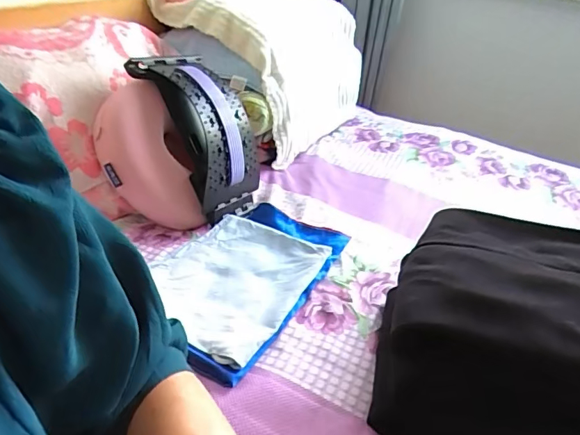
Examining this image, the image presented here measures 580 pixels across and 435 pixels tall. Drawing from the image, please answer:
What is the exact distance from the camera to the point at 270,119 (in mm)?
997

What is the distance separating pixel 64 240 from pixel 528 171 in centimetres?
115.5

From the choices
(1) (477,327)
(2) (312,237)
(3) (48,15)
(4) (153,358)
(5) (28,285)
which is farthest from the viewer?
(3) (48,15)

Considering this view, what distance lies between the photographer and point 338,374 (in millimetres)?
575

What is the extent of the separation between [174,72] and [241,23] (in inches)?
9.64

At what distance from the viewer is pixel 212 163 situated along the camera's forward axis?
2.527 ft

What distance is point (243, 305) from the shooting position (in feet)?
2.129

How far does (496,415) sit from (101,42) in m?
0.806

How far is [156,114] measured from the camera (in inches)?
31.14

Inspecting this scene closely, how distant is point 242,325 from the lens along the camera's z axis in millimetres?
614

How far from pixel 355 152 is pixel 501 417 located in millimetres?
769

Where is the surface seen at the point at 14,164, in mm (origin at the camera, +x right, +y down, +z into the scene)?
(-97, -19, 167)

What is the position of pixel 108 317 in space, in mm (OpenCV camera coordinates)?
(-93, 52, 245)

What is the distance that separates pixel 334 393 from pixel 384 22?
1597 mm

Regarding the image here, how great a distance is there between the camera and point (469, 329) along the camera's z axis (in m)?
0.411

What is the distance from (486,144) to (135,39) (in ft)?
2.827

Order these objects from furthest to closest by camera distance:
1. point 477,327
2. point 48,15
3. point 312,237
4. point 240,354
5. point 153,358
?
point 48,15
point 312,237
point 240,354
point 477,327
point 153,358

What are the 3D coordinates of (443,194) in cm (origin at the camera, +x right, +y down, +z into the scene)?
(33.4, -5.1, 103.9)

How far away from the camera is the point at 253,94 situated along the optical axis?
94.8 cm

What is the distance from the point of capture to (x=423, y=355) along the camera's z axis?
439mm

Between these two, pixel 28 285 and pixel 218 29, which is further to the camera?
pixel 218 29

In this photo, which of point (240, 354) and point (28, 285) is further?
point (240, 354)

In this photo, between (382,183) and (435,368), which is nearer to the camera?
(435,368)
